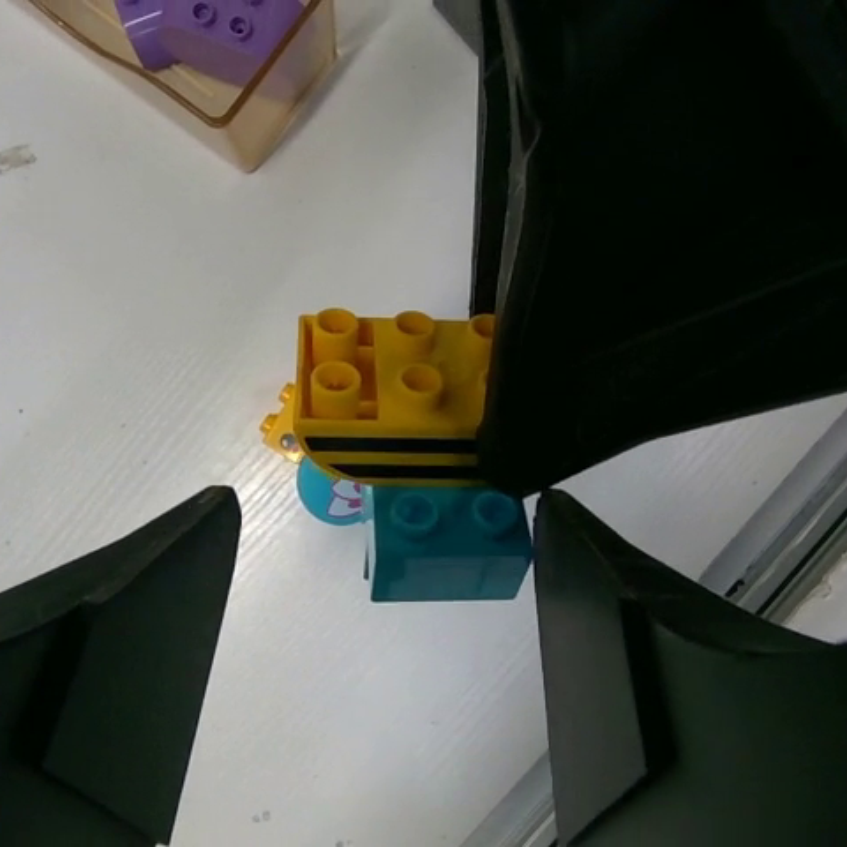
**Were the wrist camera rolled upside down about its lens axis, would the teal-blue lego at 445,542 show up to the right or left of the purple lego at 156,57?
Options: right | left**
left

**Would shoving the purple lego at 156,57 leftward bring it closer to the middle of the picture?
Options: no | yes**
no

